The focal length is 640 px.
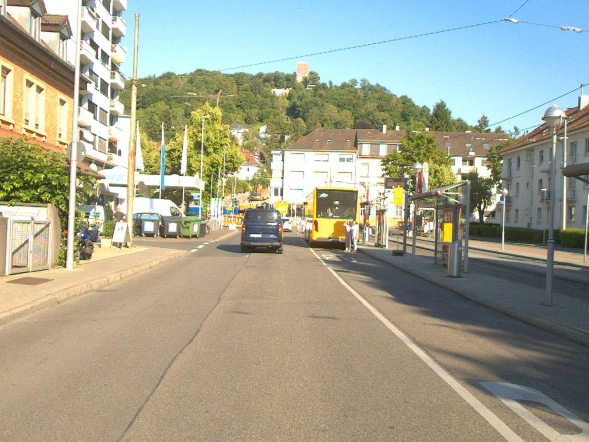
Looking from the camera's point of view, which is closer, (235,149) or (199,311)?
(199,311)

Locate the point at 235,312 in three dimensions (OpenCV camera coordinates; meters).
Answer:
(-1.00, 1.49, 10.96)

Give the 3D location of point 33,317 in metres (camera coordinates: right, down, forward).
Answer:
(-4.30, 1.52, 10.56)

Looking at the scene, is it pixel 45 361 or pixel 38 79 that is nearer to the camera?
pixel 45 361

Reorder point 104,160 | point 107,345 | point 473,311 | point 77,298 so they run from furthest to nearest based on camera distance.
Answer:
point 104,160
point 77,298
point 473,311
point 107,345

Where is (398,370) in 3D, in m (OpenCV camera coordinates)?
(1.12, 1.53, 6.92)

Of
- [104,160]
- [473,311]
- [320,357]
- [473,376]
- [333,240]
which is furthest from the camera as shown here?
[104,160]

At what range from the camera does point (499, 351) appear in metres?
8.17

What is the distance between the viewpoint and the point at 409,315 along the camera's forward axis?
37.1 ft

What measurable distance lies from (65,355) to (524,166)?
71615 millimetres

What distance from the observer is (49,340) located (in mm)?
8394

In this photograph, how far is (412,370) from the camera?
22.7 feet

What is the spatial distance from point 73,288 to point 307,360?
7993 mm

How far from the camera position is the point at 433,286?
16.9m

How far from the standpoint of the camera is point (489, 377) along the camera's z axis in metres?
6.73

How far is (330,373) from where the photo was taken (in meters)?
6.70

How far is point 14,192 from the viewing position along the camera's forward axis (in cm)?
1733

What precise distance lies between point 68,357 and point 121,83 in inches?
2473

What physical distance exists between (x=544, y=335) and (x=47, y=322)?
7.57 metres

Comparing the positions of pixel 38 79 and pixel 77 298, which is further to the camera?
pixel 38 79

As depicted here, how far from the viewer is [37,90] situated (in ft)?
87.2

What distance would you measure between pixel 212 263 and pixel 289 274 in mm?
5317

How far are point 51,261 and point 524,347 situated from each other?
40.7 feet
